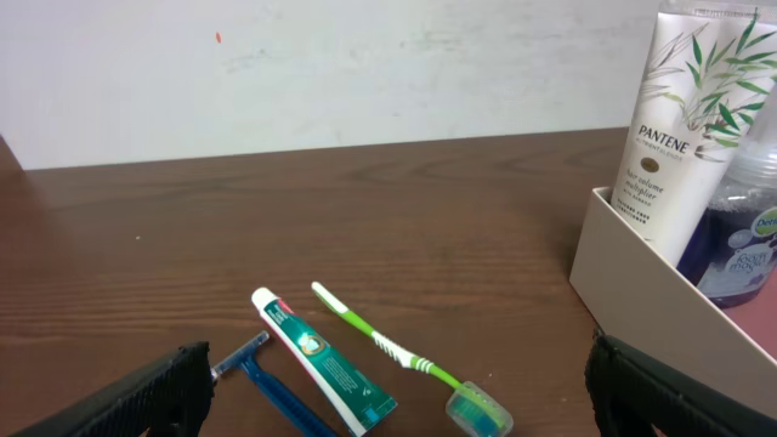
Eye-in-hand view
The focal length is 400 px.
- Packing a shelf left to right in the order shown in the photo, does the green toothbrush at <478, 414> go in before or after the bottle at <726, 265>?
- Before.
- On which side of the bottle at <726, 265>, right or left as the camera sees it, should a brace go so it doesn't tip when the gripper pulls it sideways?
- Left.
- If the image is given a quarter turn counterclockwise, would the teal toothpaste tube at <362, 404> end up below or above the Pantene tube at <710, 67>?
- Below.
